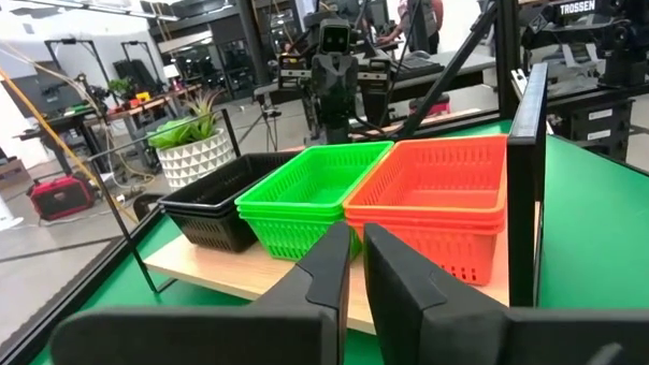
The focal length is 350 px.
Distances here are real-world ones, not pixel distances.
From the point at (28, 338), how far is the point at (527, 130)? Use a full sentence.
The point at (28, 338) and the point at (527, 130) sit about 52.8 cm from each other.
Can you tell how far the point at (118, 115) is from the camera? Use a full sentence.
From the look of it, the point at (118, 115) is 441.2 cm from the camera.
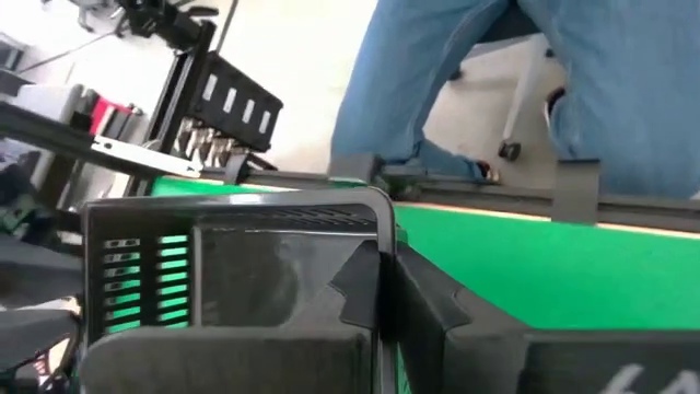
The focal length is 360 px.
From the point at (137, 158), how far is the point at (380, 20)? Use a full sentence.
The point at (137, 158) and the point at (380, 20) sit about 45.5 cm from each other.
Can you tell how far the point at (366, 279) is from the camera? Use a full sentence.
From the look of it, the point at (366, 279) is 7.9 cm from the camera.
